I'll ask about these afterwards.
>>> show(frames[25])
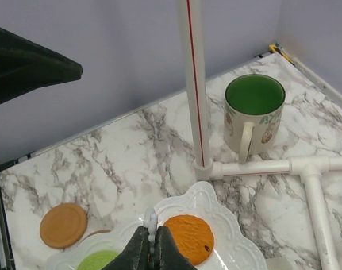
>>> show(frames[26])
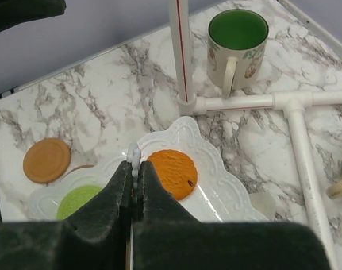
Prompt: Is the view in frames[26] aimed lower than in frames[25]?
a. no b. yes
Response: b. yes

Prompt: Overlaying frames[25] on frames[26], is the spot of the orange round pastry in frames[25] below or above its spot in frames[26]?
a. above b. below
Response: b. below

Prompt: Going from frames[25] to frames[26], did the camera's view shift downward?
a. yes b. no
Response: a. yes

